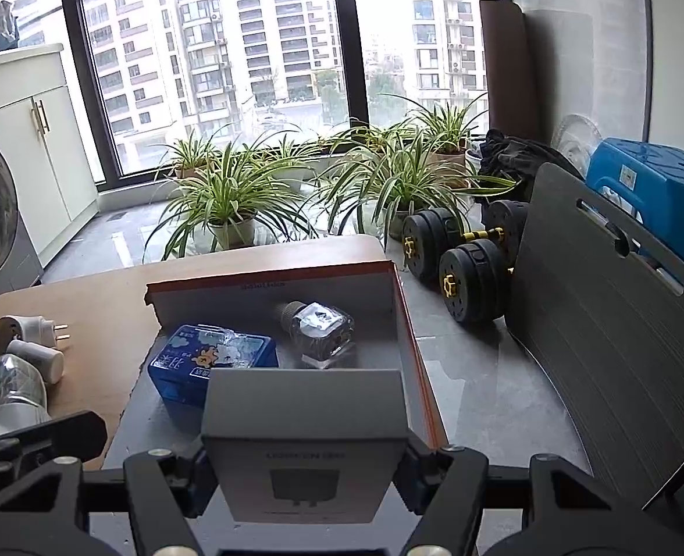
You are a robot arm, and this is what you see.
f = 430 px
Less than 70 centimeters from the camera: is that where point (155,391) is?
yes
